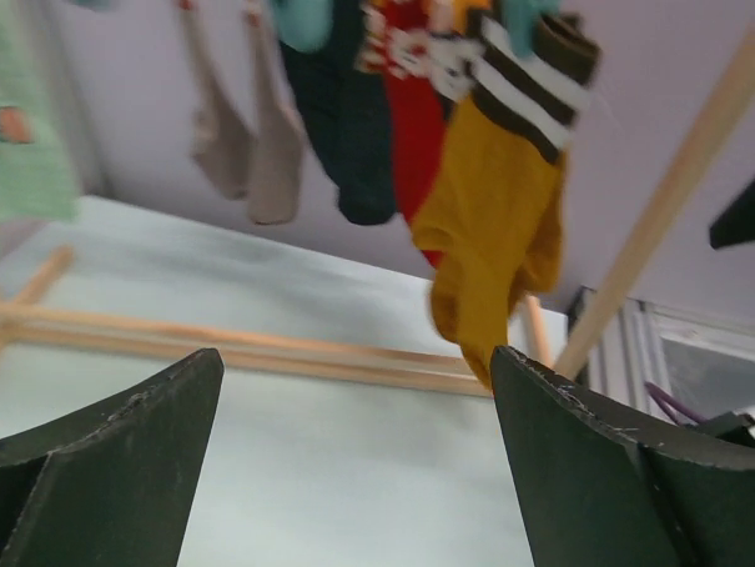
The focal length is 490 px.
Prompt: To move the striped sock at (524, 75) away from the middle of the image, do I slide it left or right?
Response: Right.

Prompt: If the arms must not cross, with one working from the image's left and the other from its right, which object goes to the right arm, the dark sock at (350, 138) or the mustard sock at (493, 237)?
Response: The mustard sock.

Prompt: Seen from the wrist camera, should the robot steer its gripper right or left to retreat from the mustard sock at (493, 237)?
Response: Left.

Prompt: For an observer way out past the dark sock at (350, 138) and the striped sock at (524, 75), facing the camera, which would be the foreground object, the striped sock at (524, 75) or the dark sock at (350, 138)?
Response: The dark sock.

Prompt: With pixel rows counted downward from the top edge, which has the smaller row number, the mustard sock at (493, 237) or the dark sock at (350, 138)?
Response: The dark sock.

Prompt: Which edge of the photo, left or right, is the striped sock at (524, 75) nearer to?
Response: Right.

